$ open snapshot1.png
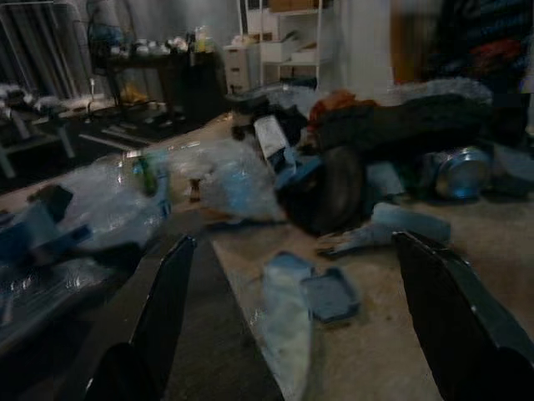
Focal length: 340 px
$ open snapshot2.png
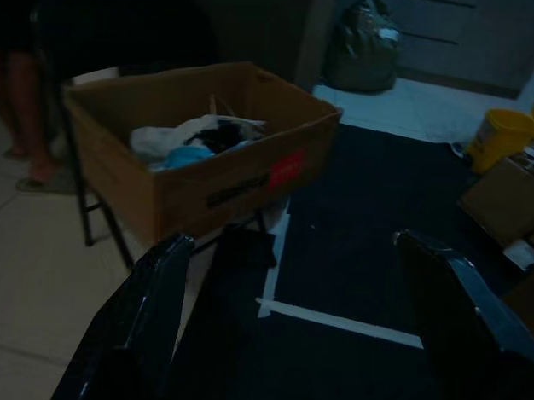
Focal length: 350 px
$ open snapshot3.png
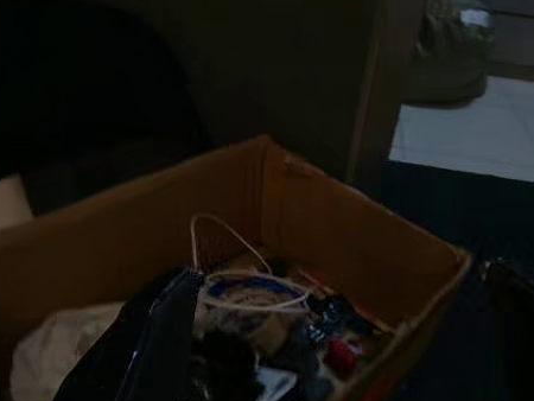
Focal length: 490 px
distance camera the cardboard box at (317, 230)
Maybe 63.6 cm.
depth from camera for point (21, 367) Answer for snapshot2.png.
It's 79.9 cm away.
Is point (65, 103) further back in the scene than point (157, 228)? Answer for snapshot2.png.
yes
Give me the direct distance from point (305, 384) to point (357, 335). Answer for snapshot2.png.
Roughly 20.6 cm in a straight line.
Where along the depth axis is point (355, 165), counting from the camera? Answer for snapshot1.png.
It's roughly 38.1 cm from the lens.
